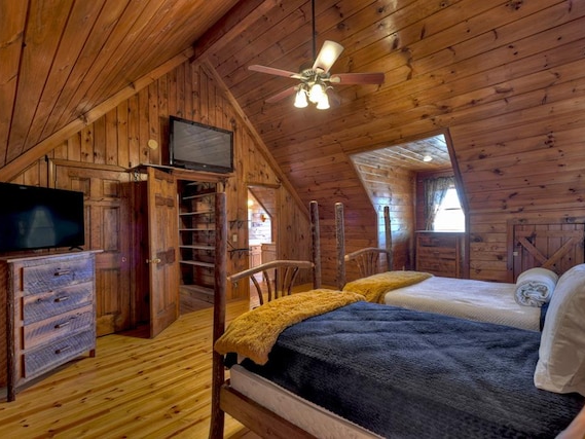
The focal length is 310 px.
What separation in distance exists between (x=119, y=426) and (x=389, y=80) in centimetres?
394

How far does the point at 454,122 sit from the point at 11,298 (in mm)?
4507

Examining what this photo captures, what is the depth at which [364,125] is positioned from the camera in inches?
163

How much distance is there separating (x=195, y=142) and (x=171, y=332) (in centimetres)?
255

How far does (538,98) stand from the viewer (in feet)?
10.0

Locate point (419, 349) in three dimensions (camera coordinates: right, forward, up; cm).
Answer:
(59, 145, -60)

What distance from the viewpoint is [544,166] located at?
357 centimetres

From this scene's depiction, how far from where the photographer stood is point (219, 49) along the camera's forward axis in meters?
4.23

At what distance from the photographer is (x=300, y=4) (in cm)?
326

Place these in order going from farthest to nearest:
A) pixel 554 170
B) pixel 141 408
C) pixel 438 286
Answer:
pixel 554 170 > pixel 438 286 > pixel 141 408

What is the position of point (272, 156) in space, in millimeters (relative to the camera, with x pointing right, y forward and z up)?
(-342, 5416, 1096)

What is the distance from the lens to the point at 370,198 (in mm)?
5198

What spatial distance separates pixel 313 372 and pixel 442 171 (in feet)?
20.2

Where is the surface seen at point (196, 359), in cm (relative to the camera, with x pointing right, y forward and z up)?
(-91, 295, -133)

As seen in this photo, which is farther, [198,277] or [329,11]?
[198,277]

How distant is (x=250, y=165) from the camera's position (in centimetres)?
522

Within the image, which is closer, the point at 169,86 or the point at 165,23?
the point at 165,23

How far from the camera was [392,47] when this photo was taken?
322 centimetres

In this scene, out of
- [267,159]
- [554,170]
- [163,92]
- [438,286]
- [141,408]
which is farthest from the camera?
[267,159]

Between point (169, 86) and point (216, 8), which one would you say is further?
point (169, 86)

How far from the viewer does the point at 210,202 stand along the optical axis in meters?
5.53

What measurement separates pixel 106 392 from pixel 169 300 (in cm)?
153

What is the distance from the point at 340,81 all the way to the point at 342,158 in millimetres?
2194
